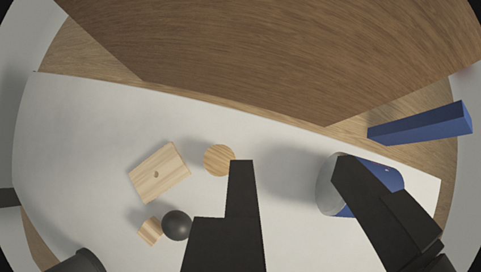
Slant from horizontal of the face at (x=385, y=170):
48 deg
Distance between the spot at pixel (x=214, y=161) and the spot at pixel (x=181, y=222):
8.1 cm
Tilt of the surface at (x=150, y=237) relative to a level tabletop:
0 deg
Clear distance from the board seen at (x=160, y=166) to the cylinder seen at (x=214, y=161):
2.4 cm
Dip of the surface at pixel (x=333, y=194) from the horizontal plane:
90 deg
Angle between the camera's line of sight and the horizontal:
83 deg
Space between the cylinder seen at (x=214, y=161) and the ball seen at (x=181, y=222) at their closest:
6.1 cm
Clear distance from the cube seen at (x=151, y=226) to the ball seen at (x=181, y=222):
0.8 cm
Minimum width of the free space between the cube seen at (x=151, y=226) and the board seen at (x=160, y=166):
1.9 cm
